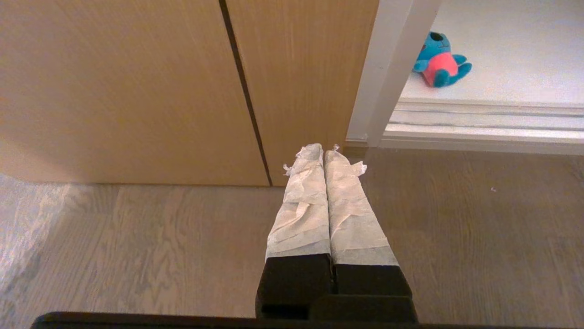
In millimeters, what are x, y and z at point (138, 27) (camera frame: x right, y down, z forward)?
(-166, -152, 316)

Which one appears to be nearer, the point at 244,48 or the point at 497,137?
the point at 244,48

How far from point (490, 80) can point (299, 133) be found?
0.595 m

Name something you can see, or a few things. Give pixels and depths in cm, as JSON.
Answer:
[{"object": "brown panel", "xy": [136, 91], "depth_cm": 41.3}, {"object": "floor", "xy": [456, 237], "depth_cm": 67.5}]

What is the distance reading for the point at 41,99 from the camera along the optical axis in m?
0.434

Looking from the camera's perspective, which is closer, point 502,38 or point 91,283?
point 91,283

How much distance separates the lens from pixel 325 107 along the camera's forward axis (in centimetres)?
43.2

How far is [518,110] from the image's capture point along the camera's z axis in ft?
2.398

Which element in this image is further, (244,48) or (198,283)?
(198,283)

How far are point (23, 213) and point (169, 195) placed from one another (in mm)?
366

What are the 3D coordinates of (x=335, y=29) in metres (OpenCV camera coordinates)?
(0.045, -0.147, 0.313)

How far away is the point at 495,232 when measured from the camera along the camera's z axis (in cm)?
67.7

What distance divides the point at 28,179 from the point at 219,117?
623 mm

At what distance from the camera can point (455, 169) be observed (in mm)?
746

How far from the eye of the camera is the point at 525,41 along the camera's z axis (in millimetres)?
815

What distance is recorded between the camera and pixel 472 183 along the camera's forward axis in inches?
28.68

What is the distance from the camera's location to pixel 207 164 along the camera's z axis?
619 mm

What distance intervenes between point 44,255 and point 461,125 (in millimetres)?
1041
